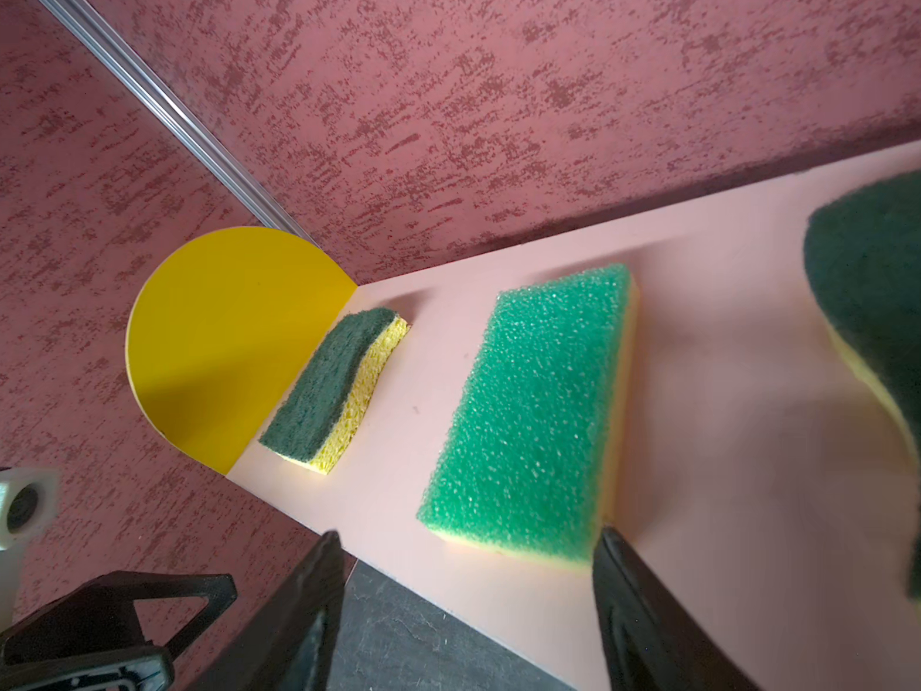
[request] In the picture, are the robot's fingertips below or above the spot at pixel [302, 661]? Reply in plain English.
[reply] The robot's fingertips appear above the spot at pixel [302, 661] in the picture.
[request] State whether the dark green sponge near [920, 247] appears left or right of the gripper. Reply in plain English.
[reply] Horizontally, the dark green sponge near [920, 247] is offset from the gripper to the right.
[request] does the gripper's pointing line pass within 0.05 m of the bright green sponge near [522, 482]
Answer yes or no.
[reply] Yes.
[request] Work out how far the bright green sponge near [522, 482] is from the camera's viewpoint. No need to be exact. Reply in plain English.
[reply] From the viewpoint of this photo, the bright green sponge near [522, 482] is 0.14 m away.
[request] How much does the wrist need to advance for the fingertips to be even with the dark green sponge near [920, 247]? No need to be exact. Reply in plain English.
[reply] Projected onto the approach axis, the distance from the fingertips to the dark green sponge near [920, 247] comes to 0.04 m.
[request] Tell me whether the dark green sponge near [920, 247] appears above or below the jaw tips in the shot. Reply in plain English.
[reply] The dark green sponge near [920, 247] appears above the jaw tips in the shot.
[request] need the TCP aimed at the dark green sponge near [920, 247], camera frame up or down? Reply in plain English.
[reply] In image space, the end effector points at the dark green sponge near [920, 247] after moving up.
